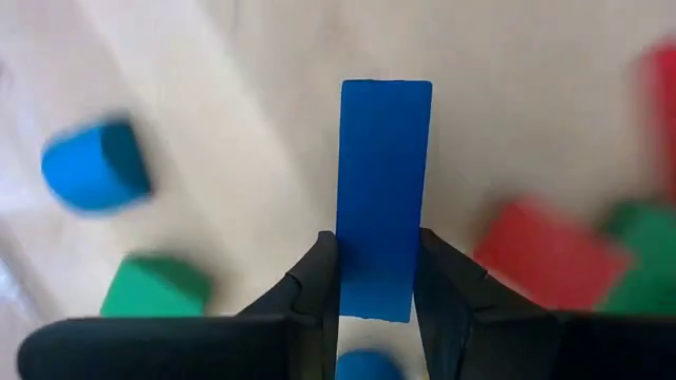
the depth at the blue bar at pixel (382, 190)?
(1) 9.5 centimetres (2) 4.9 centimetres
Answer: (1) 9.5 centimetres
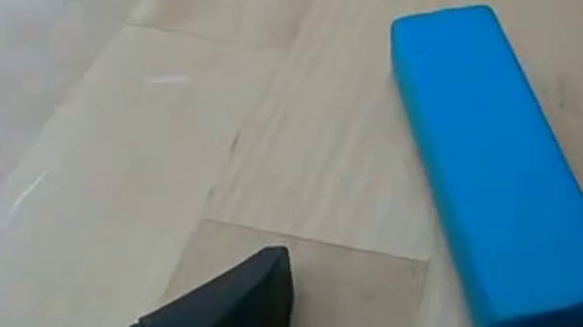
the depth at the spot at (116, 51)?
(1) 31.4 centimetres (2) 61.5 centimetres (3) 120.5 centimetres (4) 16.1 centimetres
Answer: (4) 16.1 centimetres
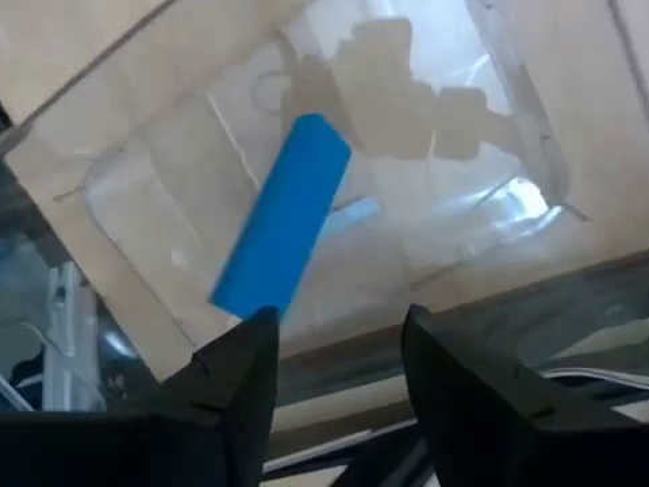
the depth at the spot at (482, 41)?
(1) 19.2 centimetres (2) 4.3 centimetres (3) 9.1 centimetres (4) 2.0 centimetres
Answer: (1) 19.2 centimetres
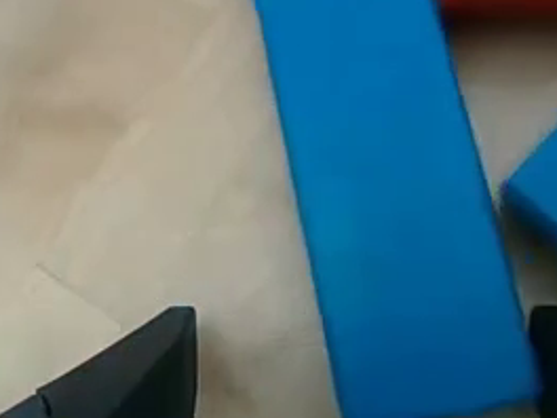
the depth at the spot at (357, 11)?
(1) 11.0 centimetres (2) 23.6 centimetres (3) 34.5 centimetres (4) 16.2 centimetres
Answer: (1) 11.0 centimetres
